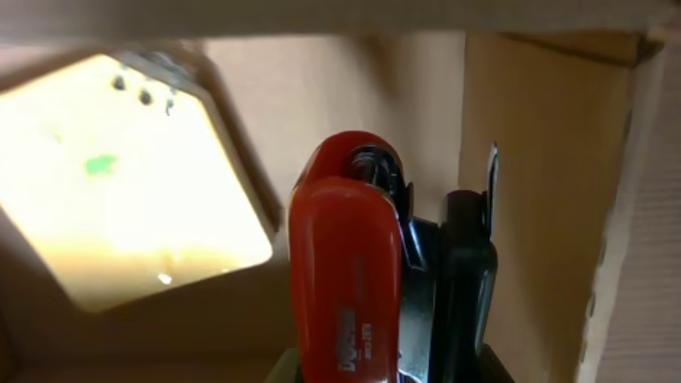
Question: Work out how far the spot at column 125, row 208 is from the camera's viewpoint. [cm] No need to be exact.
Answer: Approximately 16 cm.

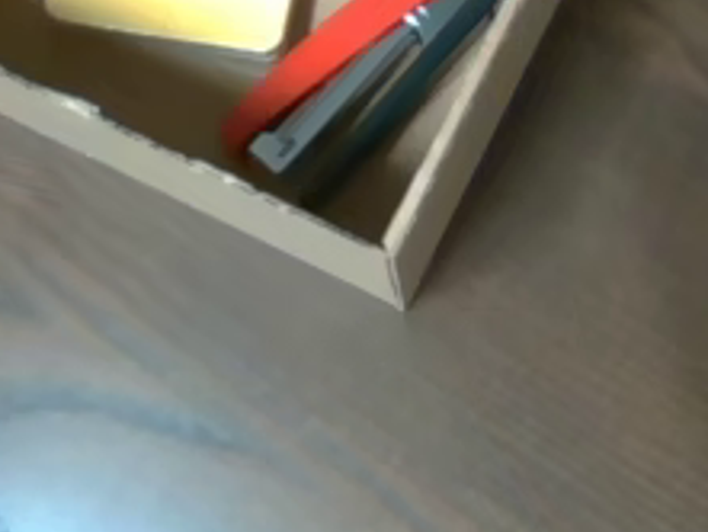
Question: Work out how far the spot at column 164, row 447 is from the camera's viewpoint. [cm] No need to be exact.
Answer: Approximately 34 cm.

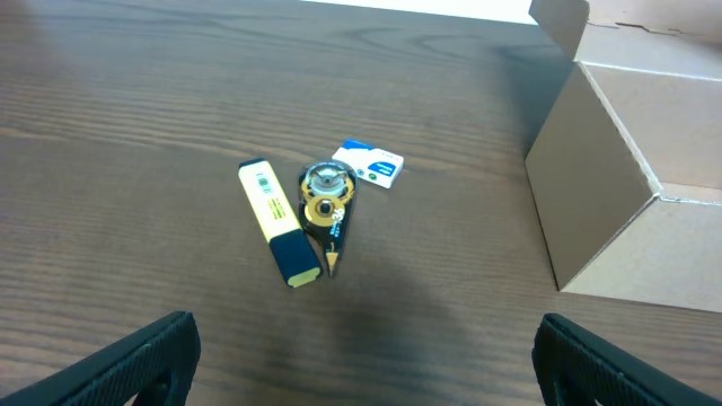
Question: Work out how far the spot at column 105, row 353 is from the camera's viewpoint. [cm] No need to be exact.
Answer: Approximately 7 cm.

